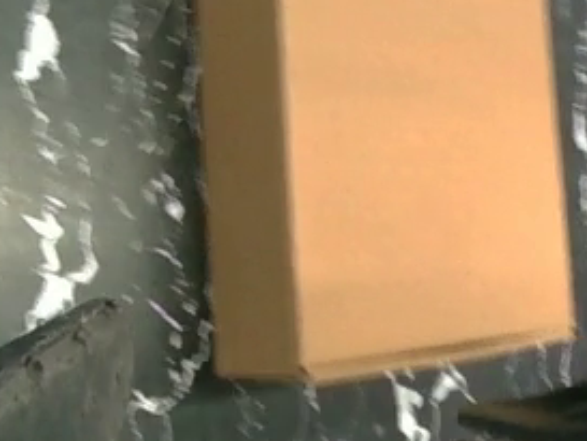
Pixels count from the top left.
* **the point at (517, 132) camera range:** 18.1 inches
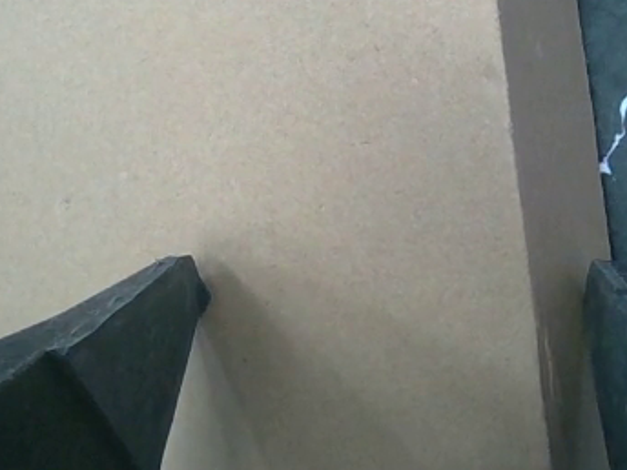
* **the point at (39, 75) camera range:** 7.3 inches
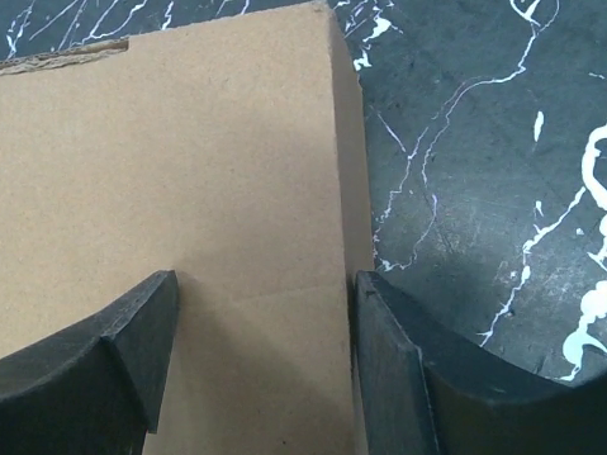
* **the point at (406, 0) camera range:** 8.0 inches
